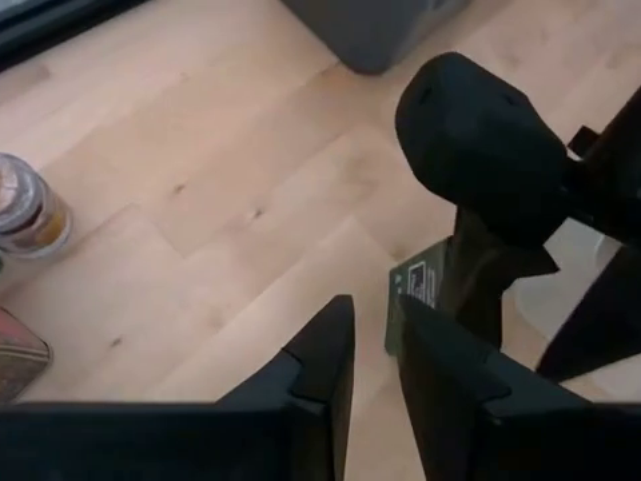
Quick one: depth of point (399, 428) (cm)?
26.2
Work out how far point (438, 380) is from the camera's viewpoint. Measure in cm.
7.2
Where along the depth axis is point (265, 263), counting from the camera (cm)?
27.2
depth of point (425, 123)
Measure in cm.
13.3
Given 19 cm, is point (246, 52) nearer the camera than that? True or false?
False
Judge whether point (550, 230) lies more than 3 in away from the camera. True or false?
True
